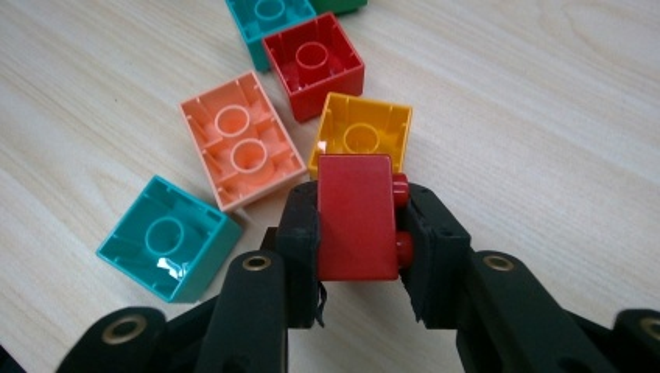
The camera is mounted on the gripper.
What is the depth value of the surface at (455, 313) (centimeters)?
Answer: 7.5 centimeters.
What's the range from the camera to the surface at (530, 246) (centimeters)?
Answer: 12.7 centimeters.
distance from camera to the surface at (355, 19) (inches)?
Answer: 6.6 inches.
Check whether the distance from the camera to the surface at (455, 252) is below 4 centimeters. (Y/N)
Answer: N.
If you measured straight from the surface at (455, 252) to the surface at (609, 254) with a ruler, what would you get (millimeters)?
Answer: 95 millimeters.
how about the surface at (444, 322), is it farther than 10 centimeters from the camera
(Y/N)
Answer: N.
